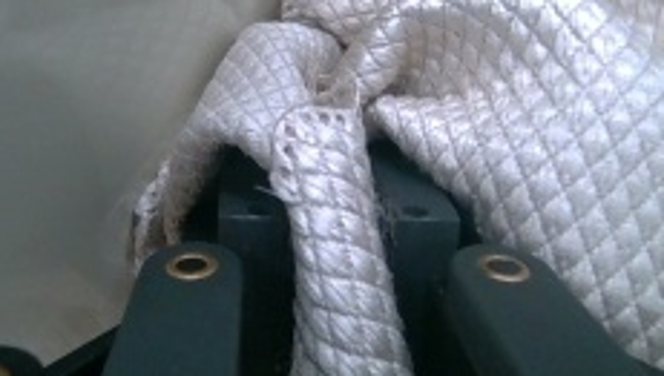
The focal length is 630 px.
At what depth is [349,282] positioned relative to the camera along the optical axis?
7.7 cm

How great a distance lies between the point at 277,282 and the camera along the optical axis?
8.2 centimetres

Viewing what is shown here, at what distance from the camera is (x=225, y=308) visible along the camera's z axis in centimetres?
6.5

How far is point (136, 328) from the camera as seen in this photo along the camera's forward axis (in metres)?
0.061

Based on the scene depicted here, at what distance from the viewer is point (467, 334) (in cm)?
6.9

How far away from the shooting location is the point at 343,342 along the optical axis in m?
0.076

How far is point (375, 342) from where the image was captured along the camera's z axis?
7.6cm
